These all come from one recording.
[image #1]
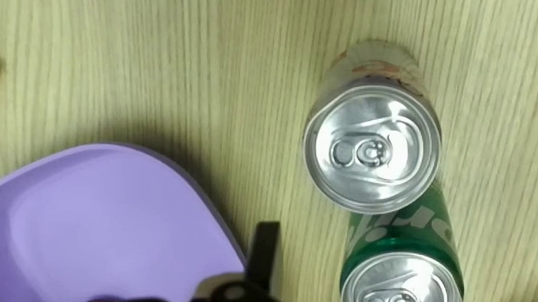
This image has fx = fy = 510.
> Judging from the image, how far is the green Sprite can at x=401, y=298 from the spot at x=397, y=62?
0.110 metres.
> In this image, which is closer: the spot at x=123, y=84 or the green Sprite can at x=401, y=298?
The green Sprite can at x=401, y=298.
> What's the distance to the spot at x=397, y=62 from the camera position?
0.240 metres.
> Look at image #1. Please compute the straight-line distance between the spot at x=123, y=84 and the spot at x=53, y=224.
0.117 metres.
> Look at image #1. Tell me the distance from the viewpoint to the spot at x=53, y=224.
0.368 metres.
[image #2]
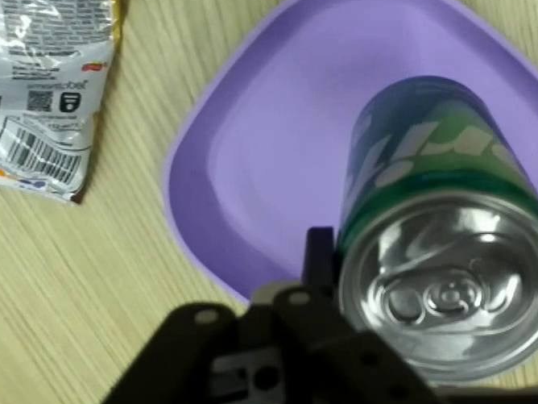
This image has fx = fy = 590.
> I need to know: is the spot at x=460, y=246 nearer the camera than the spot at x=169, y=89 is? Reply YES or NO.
YES.
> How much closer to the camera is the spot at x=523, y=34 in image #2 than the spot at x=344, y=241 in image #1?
0.075 metres.
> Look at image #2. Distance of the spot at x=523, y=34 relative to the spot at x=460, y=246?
0.168 metres.
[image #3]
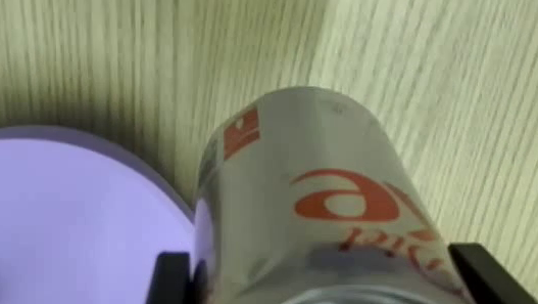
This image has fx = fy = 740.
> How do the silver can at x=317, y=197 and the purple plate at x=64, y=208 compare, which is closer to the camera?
The silver can.
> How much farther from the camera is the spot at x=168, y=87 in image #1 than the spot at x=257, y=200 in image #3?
0.163 metres.
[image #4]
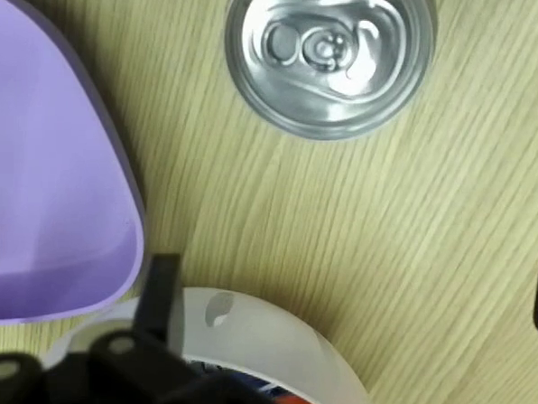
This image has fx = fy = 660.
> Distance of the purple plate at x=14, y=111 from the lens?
0.317 metres.
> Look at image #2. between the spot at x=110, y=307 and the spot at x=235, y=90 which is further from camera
The spot at x=110, y=307.
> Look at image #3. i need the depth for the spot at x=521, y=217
0.314 metres.
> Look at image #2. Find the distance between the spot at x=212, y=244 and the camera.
0.318 metres.
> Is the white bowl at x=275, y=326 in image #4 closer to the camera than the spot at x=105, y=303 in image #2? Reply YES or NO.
YES.
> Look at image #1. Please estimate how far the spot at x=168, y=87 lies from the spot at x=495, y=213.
0.215 metres.
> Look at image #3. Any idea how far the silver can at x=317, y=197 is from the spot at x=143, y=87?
0.134 metres.
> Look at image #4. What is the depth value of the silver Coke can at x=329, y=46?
0.171 metres.
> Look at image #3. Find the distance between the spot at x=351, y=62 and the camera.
0.270 metres.
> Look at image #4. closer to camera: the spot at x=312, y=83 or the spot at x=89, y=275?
The spot at x=312, y=83.
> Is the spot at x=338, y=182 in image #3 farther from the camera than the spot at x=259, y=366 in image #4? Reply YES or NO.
NO.
